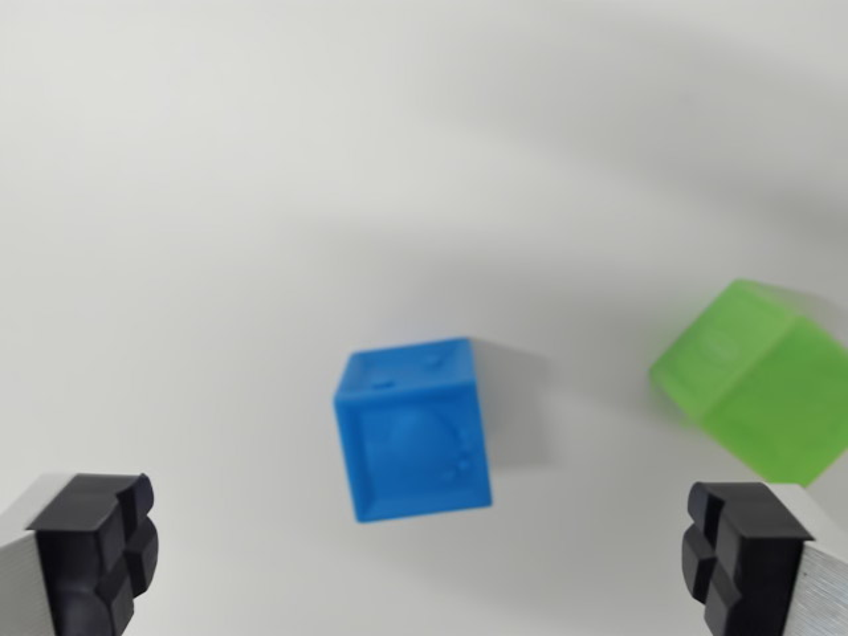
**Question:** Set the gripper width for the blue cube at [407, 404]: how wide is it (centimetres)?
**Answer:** 5.3 cm.

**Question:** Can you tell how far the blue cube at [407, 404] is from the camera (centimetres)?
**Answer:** 25.1 cm.

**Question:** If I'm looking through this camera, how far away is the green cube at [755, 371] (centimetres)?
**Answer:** 24.6 cm.

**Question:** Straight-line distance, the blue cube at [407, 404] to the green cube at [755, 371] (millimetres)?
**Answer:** 128 mm.

